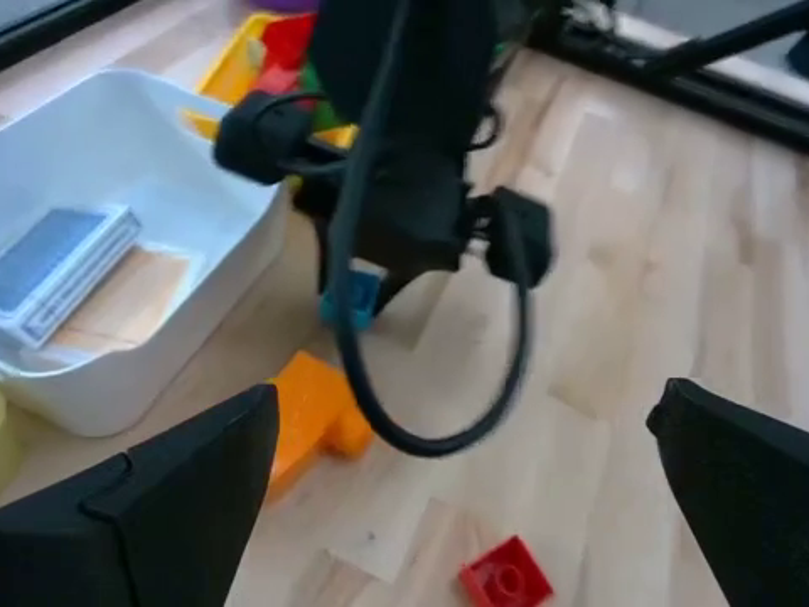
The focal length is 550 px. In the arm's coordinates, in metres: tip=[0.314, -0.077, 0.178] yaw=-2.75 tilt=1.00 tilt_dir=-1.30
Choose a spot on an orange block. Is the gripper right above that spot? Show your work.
Orange block: at (322, 424)
Where the gripper would land: (364, 584)
Error right in the picture: about -0.027 m
Error up in the picture: about 0.068 m
Picture right, in the arm's axes = (cos(yaw), sin(yaw)) = (cos(-2.75), sin(-2.75)) = (-0.924, -0.382)
Picture up, in the arm's axes = (-sin(yaw), cos(yaw)) = (0.382, -0.924)
Move = error right * picture right + error up * picture up = -0.027 * (-0.924, -0.382) + 0.068 * (0.382, -0.924) = (0.051, -0.053) m
New position = tip + move = (0.314, -0.077) + (0.051, -0.053) = (0.365, -0.130) m
Length of the move = sqrt(0.051^2 + (-0.053)^2) = 0.074 m
Lined up (within 0.02 m)? 0.074 >= 0.02, so no
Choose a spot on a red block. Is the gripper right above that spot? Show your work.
Red block: at (503, 580)
Where the gripper would land: (364, 584)
Error right in the picture: about 0.065 m
Error up in the picture: about 0.000 m
Picture right, in the arm's axes = (cos(yaw), sin(yaw)) = (cos(-2.75), sin(-2.75)) = (-0.924, -0.382)
Picture up, in the arm's axes = (-sin(yaw), cos(yaw)) = (0.382, -0.924)
Move = error right * picture right + error up * picture up = 0.065 * (-0.924, -0.382) + 0.000 * (0.382, -0.924) = (-0.060, -0.025) m
New position = tip + move = (0.314, -0.077) + (-0.060, -0.025) = (0.254, -0.102) m
Length of the move = sqrt((-0.060)^2 + (-0.025)^2) = 0.065 m
Lined up (within 0.02 m)? 0.065 >= 0.02, so no
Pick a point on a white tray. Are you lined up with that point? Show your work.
White tray: at (105, 149)
Where the gripper would land: (364, 584)
Error right in the picture: about -0.187 m
Error up in the picture: about 0.246 m
Picture right, in the arm's axes = (cos(yaw), sin(yaw)) = (cos(-2.75), sin(-2.75)) = (-0.924, -0.382)
Picture up, in the arm's axes = (-sin(yaw), cos(yaw)) = (0.382, -0.924)
Move = error right * picture right + error up * picture up = -0.187 * (-0.924, -0.382) + 0.246 * (0.382, -0.924) = (0.267, -0.156) m
New position = tip + move = (0.314, -0.077) + (0.267, -0.156) = (0.581, -0.233) m
Length of the move = sqrt(0.267^2 + (-0.156)^2) = 0.309 m
Lined up (within 0.02 m)? 0.309 >= 0.02, so no
